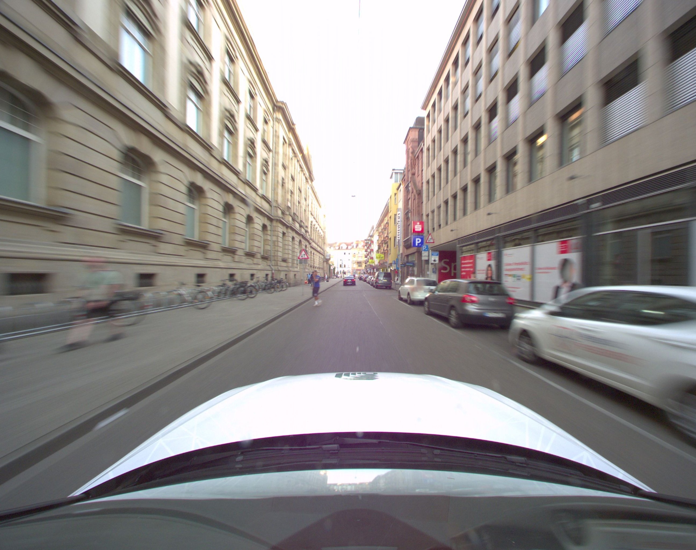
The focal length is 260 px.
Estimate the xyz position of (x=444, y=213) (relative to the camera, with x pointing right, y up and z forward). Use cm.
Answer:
(778, 500, 2202)

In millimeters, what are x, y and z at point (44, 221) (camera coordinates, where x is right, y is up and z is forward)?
(-7619, 1266, 6426)

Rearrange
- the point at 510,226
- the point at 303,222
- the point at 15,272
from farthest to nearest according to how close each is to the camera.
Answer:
the point at 303,222 → the point at 510,226 → the point at 15,272

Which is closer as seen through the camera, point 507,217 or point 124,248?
point 124,248

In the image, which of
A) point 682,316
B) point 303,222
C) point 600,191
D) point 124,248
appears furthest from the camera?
point 303,222

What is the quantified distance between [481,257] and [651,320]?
13.5m

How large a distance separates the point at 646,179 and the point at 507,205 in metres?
6.07

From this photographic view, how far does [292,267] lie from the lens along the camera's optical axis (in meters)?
29.4

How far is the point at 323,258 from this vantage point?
7030cm

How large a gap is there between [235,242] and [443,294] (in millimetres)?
13862

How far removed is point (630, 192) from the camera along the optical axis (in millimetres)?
7324

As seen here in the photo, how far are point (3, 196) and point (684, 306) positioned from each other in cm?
1202

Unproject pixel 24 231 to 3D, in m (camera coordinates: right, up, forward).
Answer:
(-7.65, 0.96, 6.06)

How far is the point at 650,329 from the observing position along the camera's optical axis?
112 inches

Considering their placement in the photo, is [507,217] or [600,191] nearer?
[600,191]

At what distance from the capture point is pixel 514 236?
1431 cm

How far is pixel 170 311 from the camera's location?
29.8 ft

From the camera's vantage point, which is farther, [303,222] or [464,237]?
[303,222]

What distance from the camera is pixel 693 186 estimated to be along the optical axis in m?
5.89

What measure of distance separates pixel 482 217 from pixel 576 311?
41.7ft

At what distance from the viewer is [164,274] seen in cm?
1019

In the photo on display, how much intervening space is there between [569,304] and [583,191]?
7.12m

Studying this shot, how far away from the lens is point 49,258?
20.7 feet
